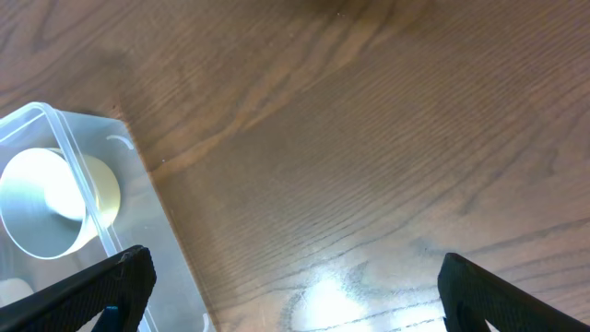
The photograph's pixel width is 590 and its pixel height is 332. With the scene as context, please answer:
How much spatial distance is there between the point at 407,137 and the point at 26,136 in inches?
14.37

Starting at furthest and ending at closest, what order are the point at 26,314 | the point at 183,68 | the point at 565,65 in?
the point at 183,68, the point at 565,65, the point at 26,314

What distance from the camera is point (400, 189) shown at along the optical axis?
0.290 metres

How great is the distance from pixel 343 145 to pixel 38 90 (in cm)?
40.2

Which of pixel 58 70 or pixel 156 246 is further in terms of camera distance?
pixel 58 70

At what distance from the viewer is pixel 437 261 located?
28.8cm

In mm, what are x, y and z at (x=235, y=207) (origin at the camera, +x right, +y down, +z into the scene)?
(-63, 48, 335)

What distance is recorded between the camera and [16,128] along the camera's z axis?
0.272 meters

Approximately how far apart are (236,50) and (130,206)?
21.5 centimetres

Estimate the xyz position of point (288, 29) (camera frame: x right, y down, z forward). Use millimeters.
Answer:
(-4, -136, 301)

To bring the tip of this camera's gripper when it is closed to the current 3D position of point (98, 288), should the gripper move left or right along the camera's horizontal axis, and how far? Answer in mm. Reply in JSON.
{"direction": "left", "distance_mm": 48}

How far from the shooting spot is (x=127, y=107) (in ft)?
1.172

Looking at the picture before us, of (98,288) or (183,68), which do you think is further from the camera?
(183,68)

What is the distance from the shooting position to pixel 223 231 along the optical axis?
342mm

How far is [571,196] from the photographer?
25.5cm

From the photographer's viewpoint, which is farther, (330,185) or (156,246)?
(156,246)

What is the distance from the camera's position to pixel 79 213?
0.341 meters

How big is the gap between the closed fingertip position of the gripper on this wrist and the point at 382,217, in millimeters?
221

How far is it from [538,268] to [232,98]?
336 mm

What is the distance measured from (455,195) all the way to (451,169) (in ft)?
0.084

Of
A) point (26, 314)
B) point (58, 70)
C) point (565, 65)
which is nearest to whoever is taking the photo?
point (26, 314)

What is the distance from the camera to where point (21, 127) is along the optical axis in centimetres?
27.2

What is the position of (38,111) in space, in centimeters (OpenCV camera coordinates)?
(-22.4, -4.7, 26.1)

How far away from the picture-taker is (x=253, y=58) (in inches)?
12.33

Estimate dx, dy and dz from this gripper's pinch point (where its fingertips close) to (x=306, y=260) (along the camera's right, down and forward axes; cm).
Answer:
(1.5, 6.8, 22.6)

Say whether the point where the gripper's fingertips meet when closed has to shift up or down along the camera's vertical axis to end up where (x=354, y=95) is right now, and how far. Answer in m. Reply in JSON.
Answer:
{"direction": "up", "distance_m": 0.102}

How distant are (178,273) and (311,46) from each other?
29.9cm
